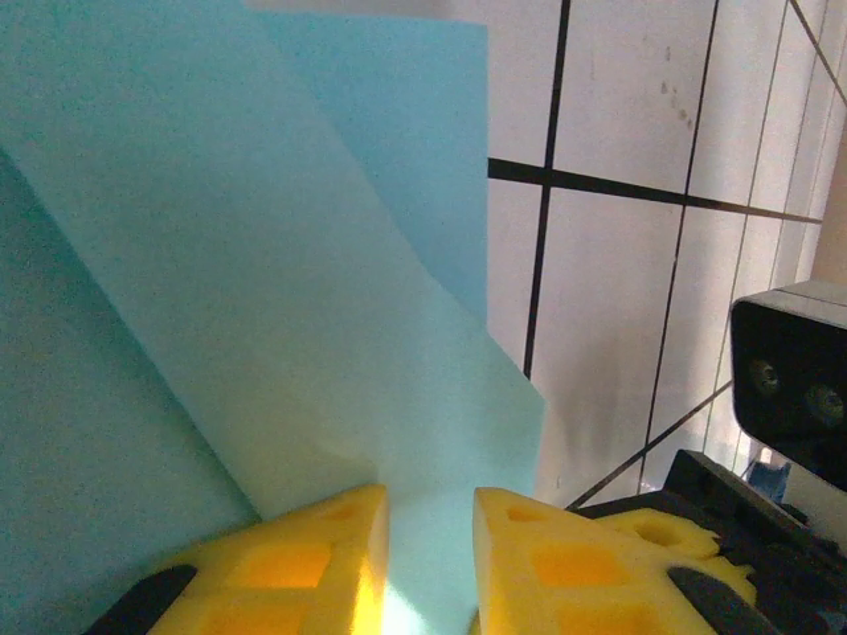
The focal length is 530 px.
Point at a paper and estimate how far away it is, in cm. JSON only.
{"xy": [199, 179], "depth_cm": 6.3}
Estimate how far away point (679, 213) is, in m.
0.191
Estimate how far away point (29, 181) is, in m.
0.052
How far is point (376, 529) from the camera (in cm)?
7.6
